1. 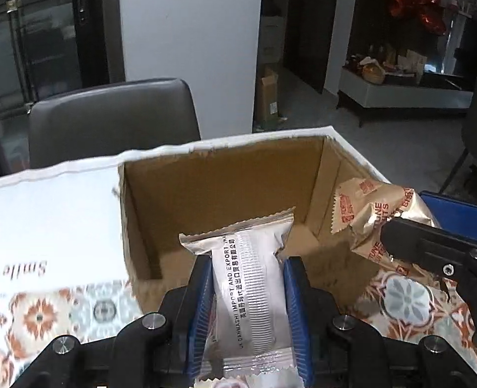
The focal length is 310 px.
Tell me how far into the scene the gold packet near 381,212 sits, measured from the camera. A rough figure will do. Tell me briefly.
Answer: Approximately 130 millimetres.
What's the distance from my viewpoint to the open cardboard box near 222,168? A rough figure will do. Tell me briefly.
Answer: Roughly 321 millimetres from the viewpoint.
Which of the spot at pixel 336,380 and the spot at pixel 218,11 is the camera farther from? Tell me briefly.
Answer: The spot at pixel 218,11 is more distant.
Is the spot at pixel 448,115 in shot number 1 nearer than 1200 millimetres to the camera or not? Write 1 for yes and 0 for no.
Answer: 0
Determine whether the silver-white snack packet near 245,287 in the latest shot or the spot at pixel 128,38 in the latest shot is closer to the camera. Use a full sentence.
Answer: The closer one is the silver-white snack packet near 245,287 in the latest shot.
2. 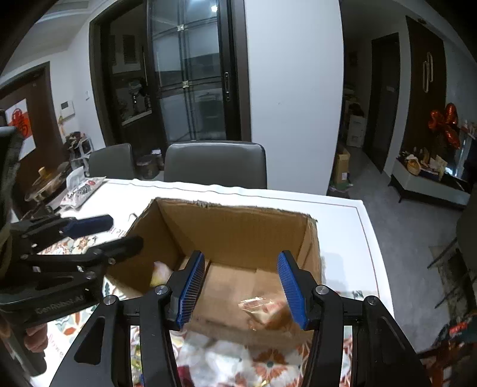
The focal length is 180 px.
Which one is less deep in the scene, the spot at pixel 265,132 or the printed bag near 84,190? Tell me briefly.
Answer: It looks like the printed bag near 84,190 is nearer.
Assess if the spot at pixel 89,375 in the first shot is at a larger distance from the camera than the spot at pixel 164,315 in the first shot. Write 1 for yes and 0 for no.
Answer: 0
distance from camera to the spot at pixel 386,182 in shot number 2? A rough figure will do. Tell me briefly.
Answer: 1856 millimetres from the camera.
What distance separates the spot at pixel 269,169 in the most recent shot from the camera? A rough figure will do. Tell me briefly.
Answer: That's 1340 millimetres.
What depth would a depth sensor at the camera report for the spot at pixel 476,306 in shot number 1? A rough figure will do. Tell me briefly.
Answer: It's 75 millimetres away.
